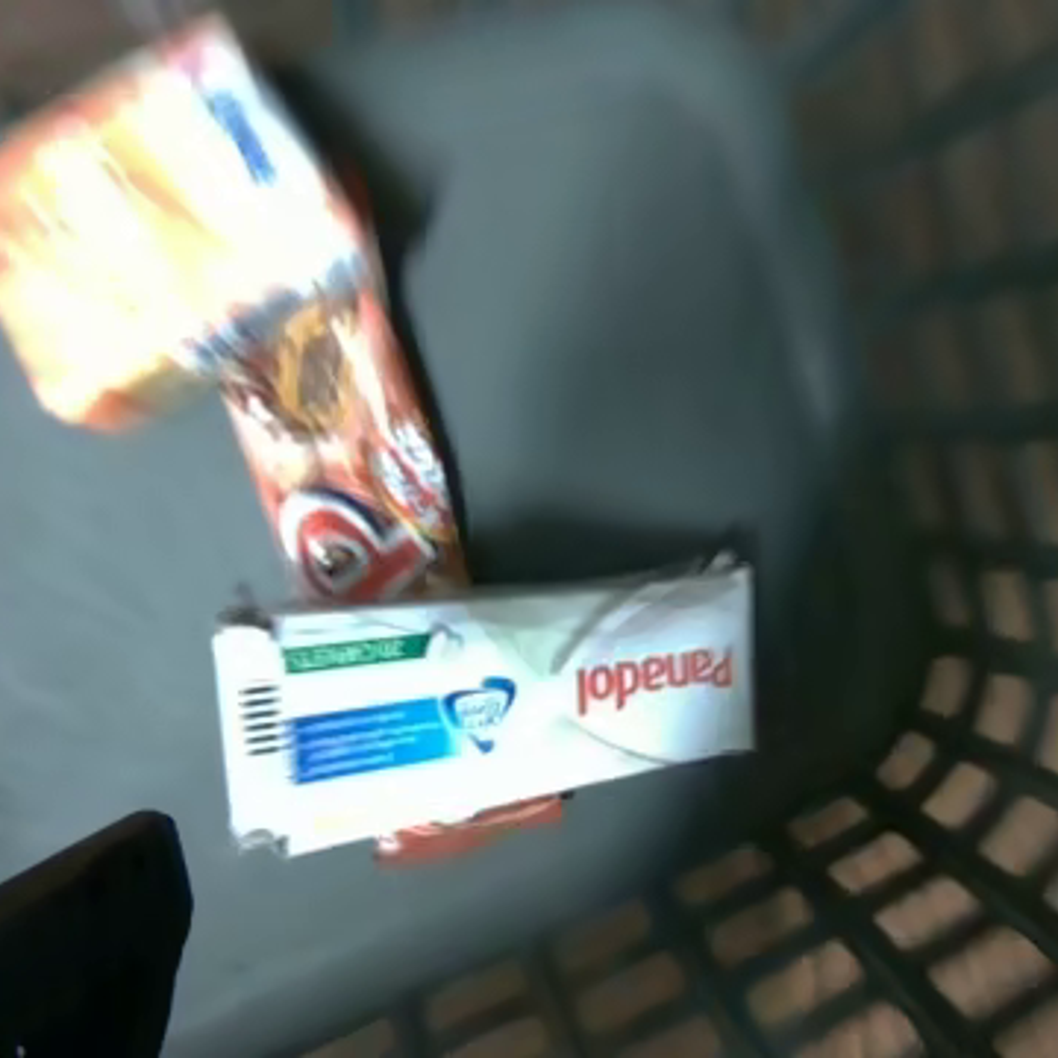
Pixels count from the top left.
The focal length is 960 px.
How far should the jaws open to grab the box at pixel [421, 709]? 4.7 centimetres
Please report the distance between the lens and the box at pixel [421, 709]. 20.5 centimetres
